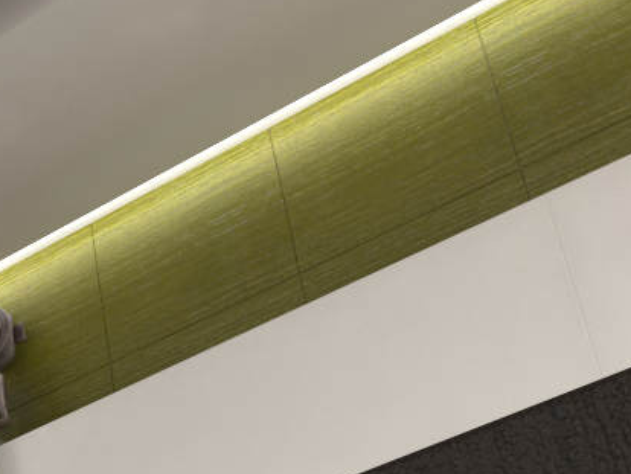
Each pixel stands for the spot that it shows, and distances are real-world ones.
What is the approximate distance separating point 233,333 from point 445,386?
2.64 feet

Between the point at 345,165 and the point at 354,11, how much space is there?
354mm

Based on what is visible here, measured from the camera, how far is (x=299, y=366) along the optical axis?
7.81 ft

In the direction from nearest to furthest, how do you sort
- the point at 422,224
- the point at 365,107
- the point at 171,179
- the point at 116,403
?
the point at 116,403 < the point at 422,224 < the point at 365,107 < the point at 171,179

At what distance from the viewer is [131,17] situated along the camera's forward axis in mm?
2598

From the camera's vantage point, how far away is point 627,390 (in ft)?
1.54

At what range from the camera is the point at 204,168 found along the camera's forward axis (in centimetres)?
312

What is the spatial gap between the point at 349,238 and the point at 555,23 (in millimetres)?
597

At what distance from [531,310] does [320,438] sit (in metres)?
0.42

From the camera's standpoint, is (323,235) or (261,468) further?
(323,235)

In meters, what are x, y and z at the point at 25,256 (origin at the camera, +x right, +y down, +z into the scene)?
(-0.72, 0.05, 3.33)

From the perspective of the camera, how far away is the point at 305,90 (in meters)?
2.90

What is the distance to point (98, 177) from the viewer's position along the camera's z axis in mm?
3029

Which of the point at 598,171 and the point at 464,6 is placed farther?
the point at 464,6

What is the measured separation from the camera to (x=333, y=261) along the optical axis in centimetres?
284

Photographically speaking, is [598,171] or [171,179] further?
[171,179]

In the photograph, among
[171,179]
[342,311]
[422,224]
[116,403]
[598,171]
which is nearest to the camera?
[598,171]

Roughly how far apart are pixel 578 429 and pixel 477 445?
0.04 metres

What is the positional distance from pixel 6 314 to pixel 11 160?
0.45 metres

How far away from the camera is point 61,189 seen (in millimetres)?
3041

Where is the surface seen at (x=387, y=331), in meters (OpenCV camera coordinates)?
(0.12, 0.16, 2.31)

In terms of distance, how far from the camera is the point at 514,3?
2830 mm

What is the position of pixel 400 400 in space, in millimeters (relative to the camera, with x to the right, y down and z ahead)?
(141, 273, 2249)
